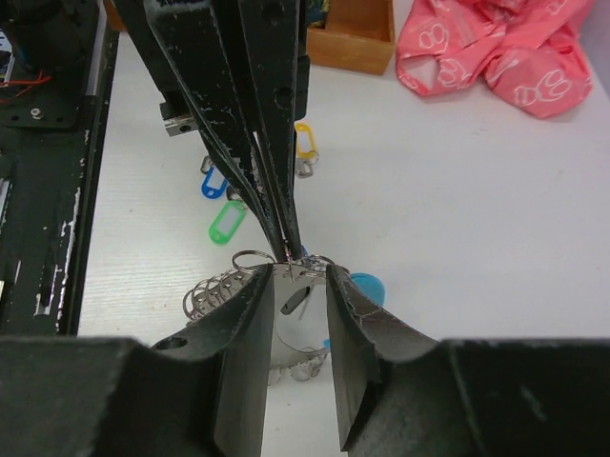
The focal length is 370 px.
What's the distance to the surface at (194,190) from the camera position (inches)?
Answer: About 14.9 in
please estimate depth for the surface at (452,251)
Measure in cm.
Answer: About 40.1 cm
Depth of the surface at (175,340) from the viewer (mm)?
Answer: About 75 mm
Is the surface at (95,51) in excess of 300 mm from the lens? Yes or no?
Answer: Yes
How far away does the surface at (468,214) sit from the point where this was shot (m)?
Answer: About 0.425 m
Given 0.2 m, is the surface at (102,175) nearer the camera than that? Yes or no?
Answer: No
